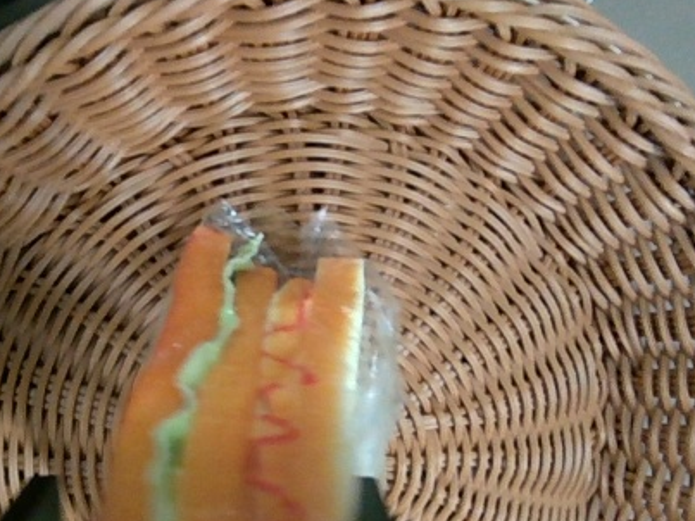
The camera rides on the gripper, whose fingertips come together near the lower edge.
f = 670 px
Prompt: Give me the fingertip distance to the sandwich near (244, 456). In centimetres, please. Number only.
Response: 4.6

